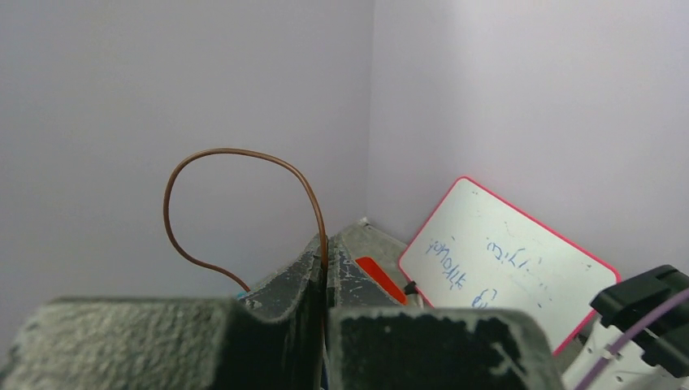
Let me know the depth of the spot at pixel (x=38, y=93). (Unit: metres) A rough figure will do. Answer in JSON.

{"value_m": 0.48}

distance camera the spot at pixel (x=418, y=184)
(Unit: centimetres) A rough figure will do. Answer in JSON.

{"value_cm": 100}

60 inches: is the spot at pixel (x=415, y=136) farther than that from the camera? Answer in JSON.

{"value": false}

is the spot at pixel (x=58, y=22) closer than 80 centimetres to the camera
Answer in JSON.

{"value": true}

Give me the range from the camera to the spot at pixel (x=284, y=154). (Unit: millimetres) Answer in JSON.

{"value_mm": 848}

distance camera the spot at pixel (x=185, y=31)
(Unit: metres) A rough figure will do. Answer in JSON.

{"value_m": 0.58}

